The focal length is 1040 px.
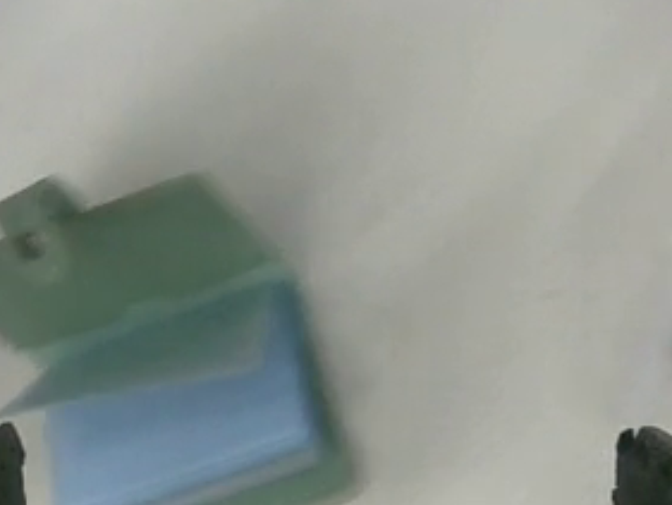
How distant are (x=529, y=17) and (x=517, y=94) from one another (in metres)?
0.033

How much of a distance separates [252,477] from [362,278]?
80 mm

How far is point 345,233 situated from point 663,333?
0.116 metres

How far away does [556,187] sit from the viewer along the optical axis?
0.357 meters

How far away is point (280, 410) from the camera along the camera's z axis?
1.083 ft

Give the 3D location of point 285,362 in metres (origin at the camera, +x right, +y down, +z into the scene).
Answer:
(-0.017, 0.037, 0.340)

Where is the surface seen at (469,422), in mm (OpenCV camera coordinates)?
(43, 55, 330)

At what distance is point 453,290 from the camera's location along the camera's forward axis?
352mm

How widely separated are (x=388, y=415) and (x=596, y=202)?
10.0cm

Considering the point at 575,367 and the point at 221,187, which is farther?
the point at 221,187

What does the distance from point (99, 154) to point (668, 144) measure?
223mm

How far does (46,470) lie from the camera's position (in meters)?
0.371

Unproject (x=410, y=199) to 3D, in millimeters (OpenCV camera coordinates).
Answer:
(27, -18, 373)

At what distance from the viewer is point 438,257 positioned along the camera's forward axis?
1.180ft

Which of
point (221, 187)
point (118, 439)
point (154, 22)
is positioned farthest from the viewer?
point (154, 22)

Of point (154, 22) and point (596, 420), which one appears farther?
point (154, 22)

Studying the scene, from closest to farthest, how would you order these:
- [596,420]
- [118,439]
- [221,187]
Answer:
[596,420] → [118,439] → [221,187]

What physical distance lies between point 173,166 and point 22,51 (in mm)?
110

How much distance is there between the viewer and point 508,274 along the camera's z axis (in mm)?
349

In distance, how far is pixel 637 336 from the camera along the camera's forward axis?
0.326 meters

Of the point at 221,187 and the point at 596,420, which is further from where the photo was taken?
the point at 221,187

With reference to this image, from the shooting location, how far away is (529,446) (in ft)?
1.051

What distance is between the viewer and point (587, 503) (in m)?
0.307
